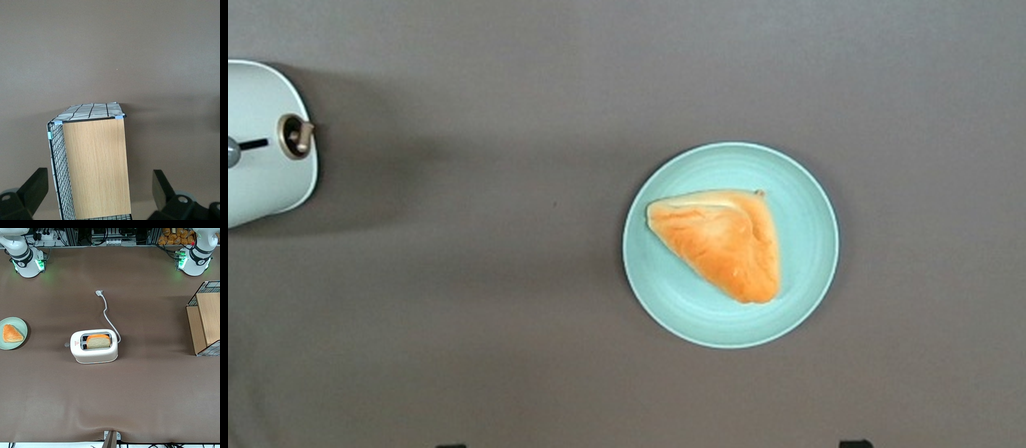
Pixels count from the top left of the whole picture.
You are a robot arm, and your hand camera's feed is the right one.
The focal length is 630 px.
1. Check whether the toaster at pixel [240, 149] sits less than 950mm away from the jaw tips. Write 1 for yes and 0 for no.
1
